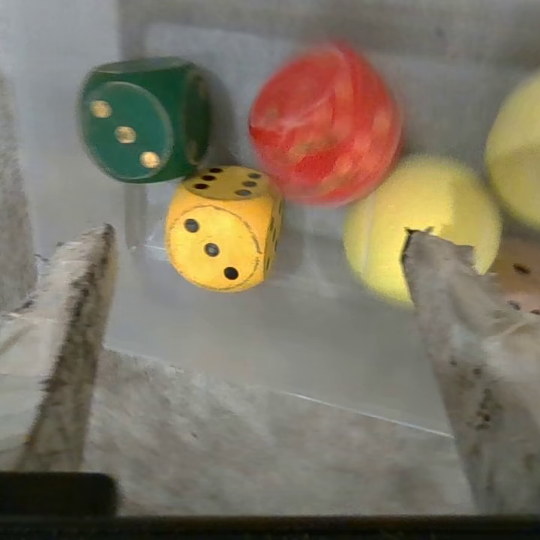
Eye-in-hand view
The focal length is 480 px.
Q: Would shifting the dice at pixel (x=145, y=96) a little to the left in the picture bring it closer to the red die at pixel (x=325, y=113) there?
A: no
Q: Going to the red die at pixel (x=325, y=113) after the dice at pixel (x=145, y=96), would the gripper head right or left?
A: right
